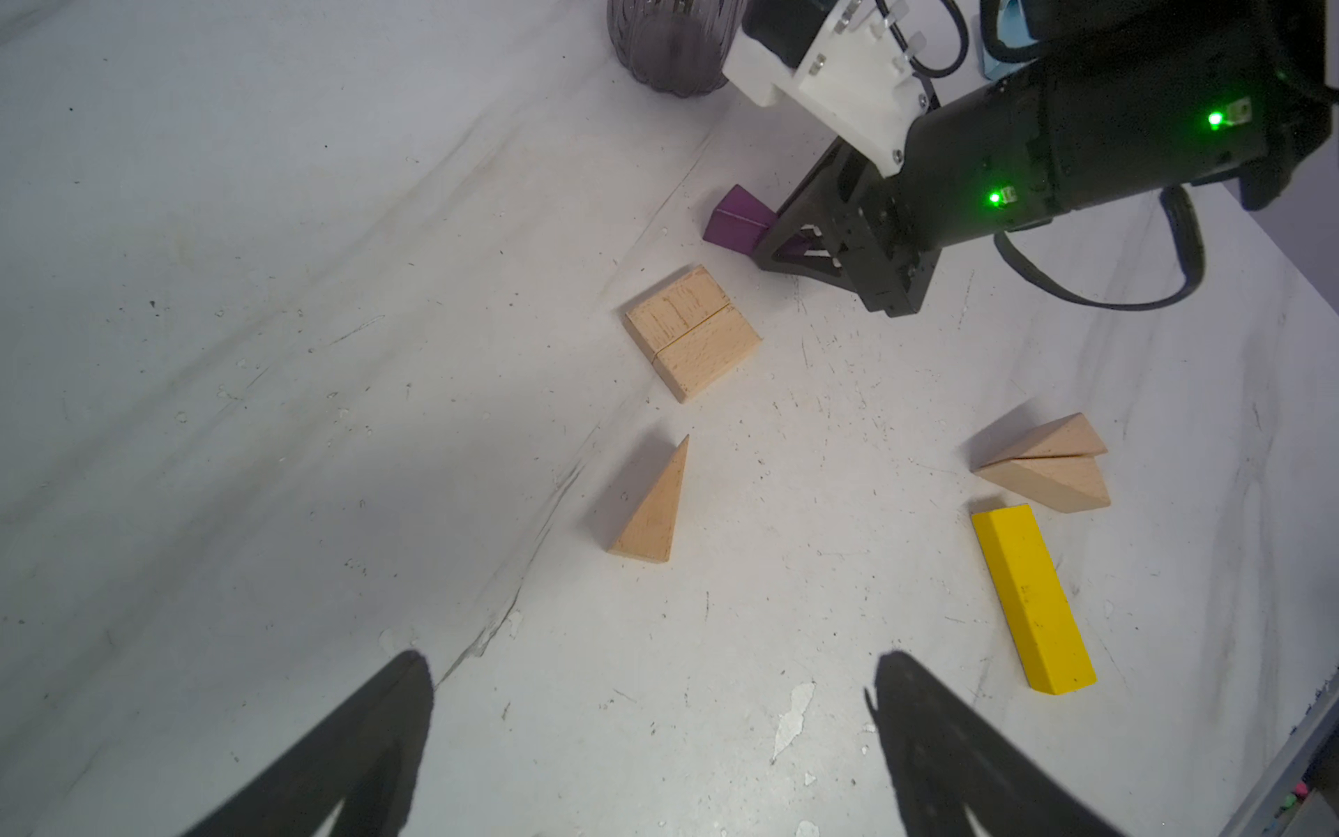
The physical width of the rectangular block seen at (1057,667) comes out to 3.4 cm.
